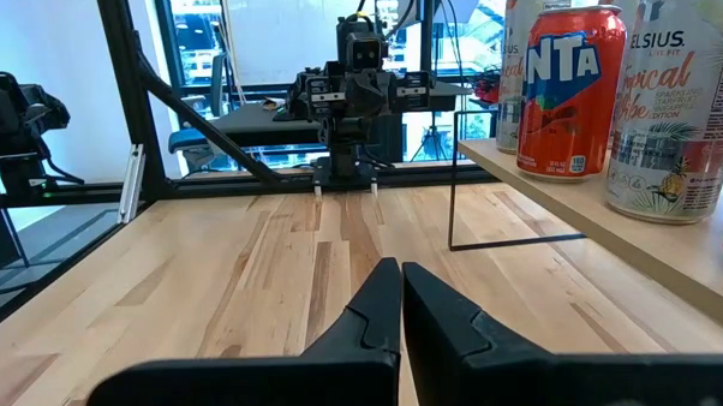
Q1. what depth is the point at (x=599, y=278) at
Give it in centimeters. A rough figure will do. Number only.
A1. 44

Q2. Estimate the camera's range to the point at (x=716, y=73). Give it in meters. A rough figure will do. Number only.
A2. 0.19

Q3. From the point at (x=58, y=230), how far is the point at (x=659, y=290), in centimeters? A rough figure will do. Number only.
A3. 87

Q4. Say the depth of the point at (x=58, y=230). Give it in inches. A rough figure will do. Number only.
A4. 26

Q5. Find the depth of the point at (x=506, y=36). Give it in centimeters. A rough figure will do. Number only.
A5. 37

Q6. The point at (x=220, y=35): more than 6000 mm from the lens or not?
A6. No

